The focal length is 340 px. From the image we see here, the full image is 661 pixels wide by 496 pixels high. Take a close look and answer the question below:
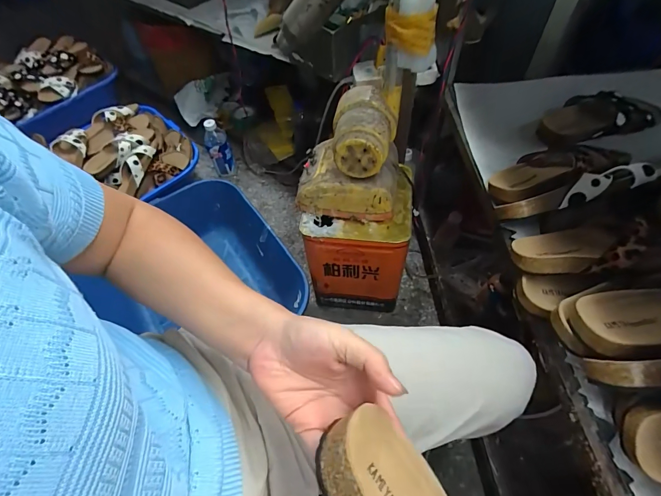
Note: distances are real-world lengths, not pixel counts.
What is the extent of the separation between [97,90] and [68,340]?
216.7 centimetres

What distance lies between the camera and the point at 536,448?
2.396 ft

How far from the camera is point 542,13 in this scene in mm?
895

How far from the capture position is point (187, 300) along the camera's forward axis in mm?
306

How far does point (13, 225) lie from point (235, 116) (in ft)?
4.493

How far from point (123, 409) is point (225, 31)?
1155 millimetres

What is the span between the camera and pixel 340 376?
256 millimetres

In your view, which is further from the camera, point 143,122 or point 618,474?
point 143,122

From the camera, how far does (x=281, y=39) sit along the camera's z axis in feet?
1.961

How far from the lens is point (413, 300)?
1.032 meters

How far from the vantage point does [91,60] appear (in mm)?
1688

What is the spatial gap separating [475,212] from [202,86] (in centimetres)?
131.0

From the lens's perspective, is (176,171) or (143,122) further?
(143,122)

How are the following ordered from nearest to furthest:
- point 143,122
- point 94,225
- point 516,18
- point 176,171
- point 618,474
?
point 94,225 < point 618,474 < point 516,18 < point 176,171 < point 143,122

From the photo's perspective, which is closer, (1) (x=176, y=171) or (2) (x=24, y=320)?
(2) (x=24, y=320)

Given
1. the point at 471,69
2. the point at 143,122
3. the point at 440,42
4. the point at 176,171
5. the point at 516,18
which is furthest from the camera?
the point at 143,122

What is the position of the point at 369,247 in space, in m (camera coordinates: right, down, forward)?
(0.085, 0.000, 0.746)

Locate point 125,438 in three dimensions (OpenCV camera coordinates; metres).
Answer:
(-0.112, 0.104, 0.188)

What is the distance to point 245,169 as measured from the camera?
1.435 metres

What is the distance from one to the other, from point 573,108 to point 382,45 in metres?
0.397

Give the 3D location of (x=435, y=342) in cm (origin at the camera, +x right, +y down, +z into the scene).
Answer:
(13.0, 11.6, 42.5)

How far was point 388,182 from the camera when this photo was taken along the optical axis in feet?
2.352

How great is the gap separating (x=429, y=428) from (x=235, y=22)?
119.7 cm
